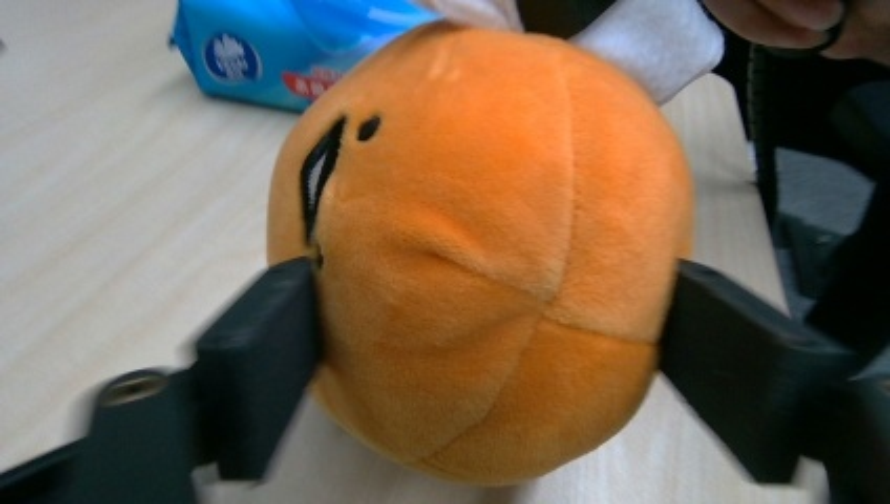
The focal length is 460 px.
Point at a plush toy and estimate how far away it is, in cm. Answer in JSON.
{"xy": [479, 198], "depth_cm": 7.0}
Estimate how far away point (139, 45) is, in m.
0.323
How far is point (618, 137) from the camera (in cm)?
7.5
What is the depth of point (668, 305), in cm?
8.7
